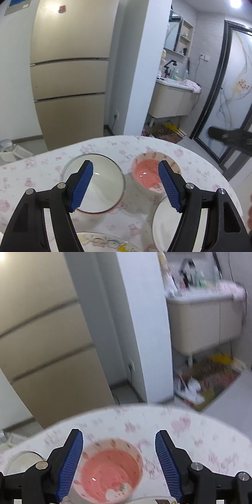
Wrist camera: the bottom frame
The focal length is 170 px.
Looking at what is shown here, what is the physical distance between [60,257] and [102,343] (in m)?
0.90

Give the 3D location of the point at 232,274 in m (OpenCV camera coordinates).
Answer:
(1.023, -1.007, 1.149)

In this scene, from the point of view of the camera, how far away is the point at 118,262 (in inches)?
29.13

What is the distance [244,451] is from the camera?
9.85 inches

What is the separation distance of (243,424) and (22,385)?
4.903 ft

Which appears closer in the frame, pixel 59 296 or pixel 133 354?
pixel 59 296

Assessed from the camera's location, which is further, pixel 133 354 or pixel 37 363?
pixel 133 354

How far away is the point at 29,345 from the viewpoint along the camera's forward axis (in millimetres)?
717

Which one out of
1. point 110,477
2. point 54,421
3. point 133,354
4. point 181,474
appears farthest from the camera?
point 133,354

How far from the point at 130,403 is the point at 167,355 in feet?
1.86

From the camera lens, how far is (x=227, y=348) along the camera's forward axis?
66.59 inches

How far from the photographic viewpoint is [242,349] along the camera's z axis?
4.850ft

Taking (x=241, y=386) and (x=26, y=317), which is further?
(x=241, y=386)

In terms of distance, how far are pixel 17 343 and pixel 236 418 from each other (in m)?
1.51

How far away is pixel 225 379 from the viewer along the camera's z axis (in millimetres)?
1447

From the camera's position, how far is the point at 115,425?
38.6 centimetres

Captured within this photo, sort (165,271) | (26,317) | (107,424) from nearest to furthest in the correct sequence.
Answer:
1. (107,424)
2. (26,317)
3. (165,271)

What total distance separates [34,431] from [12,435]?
244mm

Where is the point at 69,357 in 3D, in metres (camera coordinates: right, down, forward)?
(-0.288, -0.108, 0.829)

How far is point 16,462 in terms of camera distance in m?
0.24

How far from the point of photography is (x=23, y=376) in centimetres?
77.8

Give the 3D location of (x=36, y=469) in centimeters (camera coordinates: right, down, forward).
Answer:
(-4.5, 4.6, 6.7)

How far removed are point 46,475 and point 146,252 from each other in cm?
101.5
